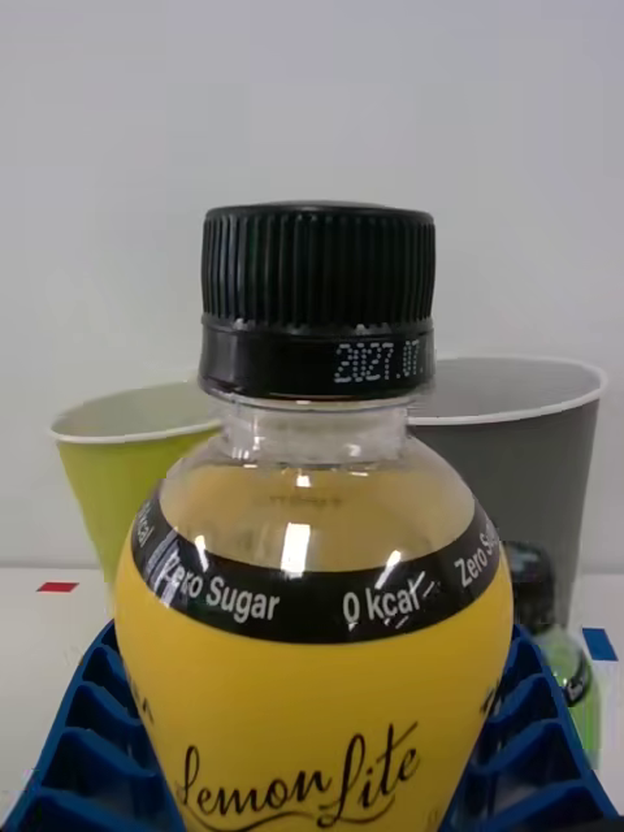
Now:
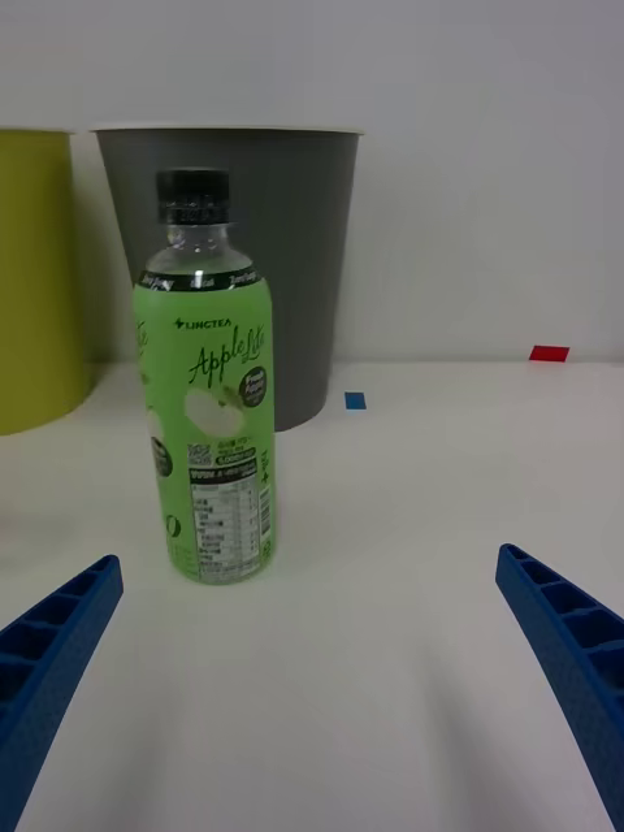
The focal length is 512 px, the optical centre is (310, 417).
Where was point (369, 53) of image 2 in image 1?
[590, 274]
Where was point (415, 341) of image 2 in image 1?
out of view
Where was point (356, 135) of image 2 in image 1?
[609, 386]
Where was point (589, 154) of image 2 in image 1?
out of view
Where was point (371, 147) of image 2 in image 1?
[595, 359]
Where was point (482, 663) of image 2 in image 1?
out of view
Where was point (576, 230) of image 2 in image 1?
out of view
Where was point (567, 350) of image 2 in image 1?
out of view
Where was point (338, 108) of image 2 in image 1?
[557, 327]
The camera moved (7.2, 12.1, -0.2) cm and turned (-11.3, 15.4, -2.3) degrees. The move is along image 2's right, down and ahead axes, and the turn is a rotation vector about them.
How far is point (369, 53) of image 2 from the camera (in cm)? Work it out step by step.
In image 1: (590, 274)
Lens distortion: small
Corrected for the turn = (590, 274) rotated by (11.3, -15.4, 2.3) degrees = (451, 188)
Disparity in y = 188 - 53 = 135 px
Pixels from centre = 188 - 417 = -229 px
Depth = (focal length * move down - pixels from centre * move ahead) / disparity = (512 * 12.1 - (-229) * (-0.2)) / 135 = (6195.2 - 45.8) / 135 = 6149.4 / 135 = 45.6 cm
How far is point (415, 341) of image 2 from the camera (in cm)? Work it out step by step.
In image 1: out of view, so can't triangulate
Depth ~ 58.7 cm
